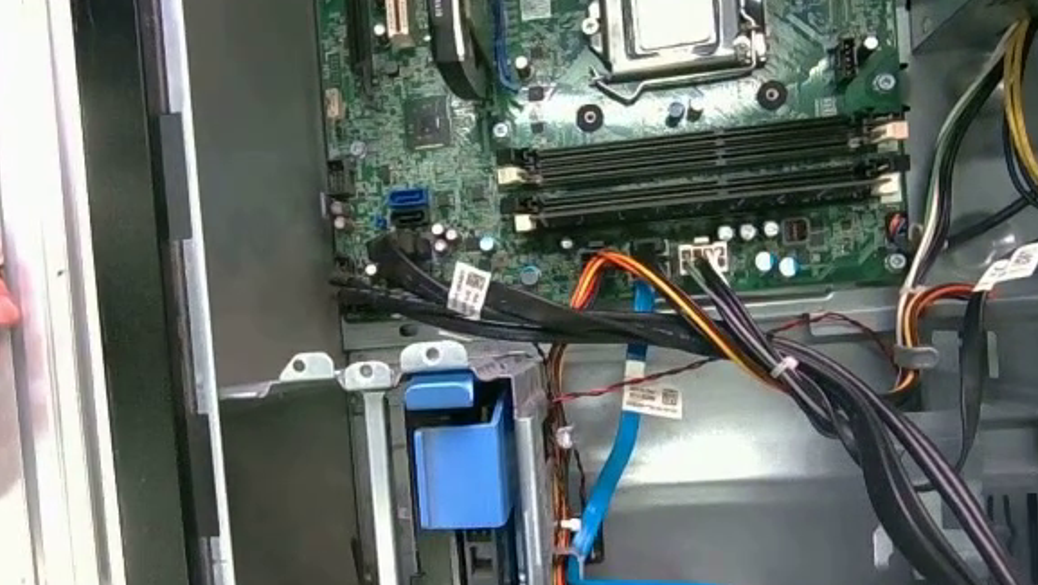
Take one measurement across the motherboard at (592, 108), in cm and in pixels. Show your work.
Physical span ~ 24.8 cm
Endpoints: (322, 108), (903, 108)
Apparent span = 903 - 322 = 581 px
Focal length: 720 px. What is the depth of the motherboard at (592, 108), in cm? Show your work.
Depth = focal length * physical span / apparent span = 720 * 24.8 / 581 = 30.7 cm
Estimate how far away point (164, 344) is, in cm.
17.6
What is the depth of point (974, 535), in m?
0.202
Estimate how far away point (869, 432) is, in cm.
22.4
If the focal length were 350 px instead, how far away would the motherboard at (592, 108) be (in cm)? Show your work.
Depth = focal length * physical span / apparent span = 350 * 24.8 / 581 = 14.9 cm
